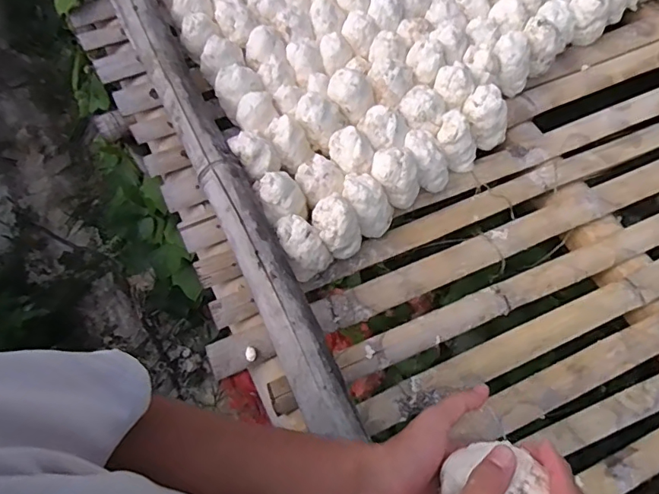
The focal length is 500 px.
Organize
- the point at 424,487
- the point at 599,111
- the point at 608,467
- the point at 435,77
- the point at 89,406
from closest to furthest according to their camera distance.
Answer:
the point at 89,406 → the point at 424,487 → the point at 608,467 → the point at 435,77 → the point at 599,111

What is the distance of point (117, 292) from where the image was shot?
1379 mm

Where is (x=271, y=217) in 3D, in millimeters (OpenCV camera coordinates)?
(-80, -40, 678)

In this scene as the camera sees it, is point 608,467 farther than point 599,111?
No

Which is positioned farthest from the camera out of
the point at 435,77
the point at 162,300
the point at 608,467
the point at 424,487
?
the point at 162,300

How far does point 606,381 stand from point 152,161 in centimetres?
71.9

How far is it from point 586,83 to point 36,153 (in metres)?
1.477

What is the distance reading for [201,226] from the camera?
0.707 meters

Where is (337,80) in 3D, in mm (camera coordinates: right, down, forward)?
(12, -251, 752)

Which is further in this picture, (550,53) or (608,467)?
(550,53)

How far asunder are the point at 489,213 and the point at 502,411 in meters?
0.294

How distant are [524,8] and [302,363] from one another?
0.699m

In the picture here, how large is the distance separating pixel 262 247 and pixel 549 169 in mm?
497

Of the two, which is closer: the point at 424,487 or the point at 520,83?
the point at 424,487

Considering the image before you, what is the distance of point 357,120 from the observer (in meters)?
0.762

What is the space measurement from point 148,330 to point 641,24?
1.329 meters

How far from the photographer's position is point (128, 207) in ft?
3.661

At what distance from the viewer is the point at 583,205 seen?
80.3cm

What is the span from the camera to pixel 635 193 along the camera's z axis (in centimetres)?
81.9

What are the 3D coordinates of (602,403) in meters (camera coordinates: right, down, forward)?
(0.363, 0.209, 0.685)

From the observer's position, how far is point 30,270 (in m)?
1.378

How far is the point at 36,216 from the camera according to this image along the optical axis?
1427mm

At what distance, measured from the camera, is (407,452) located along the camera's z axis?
0.409m
